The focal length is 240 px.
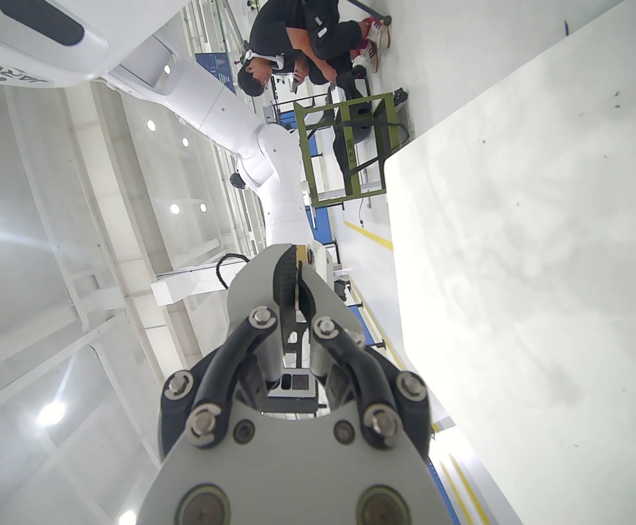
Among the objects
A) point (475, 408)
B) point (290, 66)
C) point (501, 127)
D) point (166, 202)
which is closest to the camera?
point (501, 127)

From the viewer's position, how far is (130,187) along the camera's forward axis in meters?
3.75

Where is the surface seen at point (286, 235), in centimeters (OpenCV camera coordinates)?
(-2.3, -5.1, 40.8)

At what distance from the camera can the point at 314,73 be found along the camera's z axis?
2004mm

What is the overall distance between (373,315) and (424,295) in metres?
3.58

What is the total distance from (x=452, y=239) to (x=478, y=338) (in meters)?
0.17

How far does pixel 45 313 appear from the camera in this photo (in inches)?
99.33

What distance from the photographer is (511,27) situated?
0.73 metres

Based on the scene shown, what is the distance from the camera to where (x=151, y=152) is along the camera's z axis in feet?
13.74

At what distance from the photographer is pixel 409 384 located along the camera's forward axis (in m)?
0.07

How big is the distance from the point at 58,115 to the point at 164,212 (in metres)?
1.96

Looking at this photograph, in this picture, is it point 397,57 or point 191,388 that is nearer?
point 191,388

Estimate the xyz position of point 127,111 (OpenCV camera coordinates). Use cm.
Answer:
(-290.4, -257.8, 377.0)

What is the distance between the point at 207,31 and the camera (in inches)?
174.12

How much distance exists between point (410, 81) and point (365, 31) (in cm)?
62.2

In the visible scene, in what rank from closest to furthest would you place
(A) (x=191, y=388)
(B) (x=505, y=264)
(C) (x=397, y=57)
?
1. (A) (x=191, y=388)
2. (B) (x=505, y=264)
3. (C) (x=397, y=57)

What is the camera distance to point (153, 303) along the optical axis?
3695mm

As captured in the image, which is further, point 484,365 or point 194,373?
point 484,365

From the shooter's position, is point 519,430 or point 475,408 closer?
point 519,430

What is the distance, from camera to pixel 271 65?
1884mm

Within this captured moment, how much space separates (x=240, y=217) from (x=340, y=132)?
4419mm

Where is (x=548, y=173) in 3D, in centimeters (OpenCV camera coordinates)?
(23.9, -8.8, 21.1)

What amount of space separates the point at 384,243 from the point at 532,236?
2.63 metres
